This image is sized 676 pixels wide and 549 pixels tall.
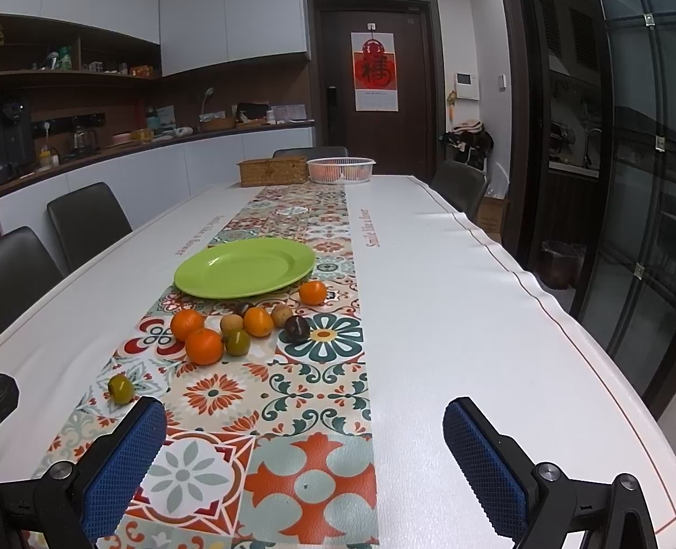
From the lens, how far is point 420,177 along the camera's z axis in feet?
8.716

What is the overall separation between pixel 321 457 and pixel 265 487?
49 mm

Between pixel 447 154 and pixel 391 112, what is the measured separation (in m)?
0.547

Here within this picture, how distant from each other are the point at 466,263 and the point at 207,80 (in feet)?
8.015

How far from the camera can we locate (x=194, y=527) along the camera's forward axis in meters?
0.160

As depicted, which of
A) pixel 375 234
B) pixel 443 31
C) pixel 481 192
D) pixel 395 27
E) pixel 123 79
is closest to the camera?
pixel 375 234

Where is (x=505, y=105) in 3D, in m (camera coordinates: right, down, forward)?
(1.105, -1.106, 1.798)

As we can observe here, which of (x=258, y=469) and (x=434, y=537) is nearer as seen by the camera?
(x=434, y=537)

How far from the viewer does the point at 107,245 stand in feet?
3.677

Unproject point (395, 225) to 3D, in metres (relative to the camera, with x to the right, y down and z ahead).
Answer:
(0.127, -0.109, 0.733)

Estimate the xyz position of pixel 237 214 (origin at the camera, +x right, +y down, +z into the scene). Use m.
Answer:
(-0.270, -0.165, 0.875)

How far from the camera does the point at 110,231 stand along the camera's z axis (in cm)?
114.6

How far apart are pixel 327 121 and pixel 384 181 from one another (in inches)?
57.69

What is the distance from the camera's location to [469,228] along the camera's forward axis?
71.6 cm

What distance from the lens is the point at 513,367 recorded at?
309 mm

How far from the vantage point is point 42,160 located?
43.79 inches

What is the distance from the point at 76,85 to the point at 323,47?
180.8 cm

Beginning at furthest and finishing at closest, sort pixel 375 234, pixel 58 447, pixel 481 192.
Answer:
1. pixel 481 192
2. pixel 375 234
3. pixel 58 447

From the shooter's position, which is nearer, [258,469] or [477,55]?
[258,469]

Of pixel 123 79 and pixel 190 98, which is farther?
pixel 190 98

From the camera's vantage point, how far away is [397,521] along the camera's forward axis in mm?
173

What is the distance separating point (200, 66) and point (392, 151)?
159.7 cm

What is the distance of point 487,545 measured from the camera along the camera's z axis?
147 millimetres
